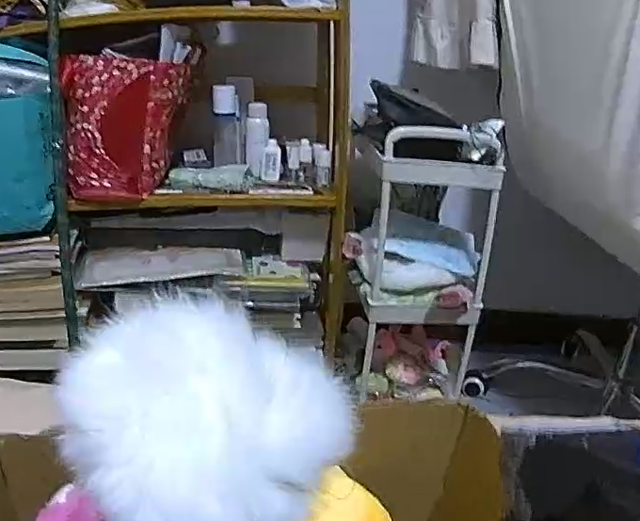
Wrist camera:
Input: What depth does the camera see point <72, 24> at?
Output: From the lens, point <72, 24> is about 33.0in away.
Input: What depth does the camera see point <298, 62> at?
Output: From the lens, point <298, 62> is about 45.9in away.
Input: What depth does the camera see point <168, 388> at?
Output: From the lens, point <168, 388> is about 3.4in away.
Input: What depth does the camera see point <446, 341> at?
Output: From the lens, point <446, 341> is about 51.7in away.
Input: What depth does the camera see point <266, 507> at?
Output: From the lens, point <266, 507> is about 3.5in away.
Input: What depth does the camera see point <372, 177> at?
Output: From the lens, point <372, 177> is about 41.6in away.
